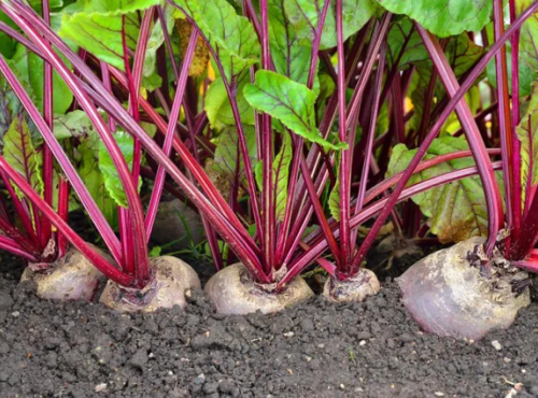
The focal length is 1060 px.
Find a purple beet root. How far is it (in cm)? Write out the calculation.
Pixel: (463, 293)
Opposite edges: (400, 287), (529, 298)
Span in pixels = sqrt((529 - 400)^2 + (298 - 287)^2) = 129 px
Real span ≈ 8.7 cm
Depth = focal length * real span / span in pixels = 1060 * 8.7 / 129 = 71.5 cm
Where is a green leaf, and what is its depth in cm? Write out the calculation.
Pixel: (449, 198)
Opposite edges: (402, 144), (473, 236)
Span in pixels = sqrt((473 - 402)^2 + (236 - 144)^2) = 116 px
Real span ≈ 8.5 cm
Depth = focal length * real span / span in pixels = 1060 * 8.5 / 116 = 77.7 cm
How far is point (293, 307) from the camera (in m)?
0.737
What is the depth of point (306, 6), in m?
0.690
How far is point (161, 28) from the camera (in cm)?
70.1
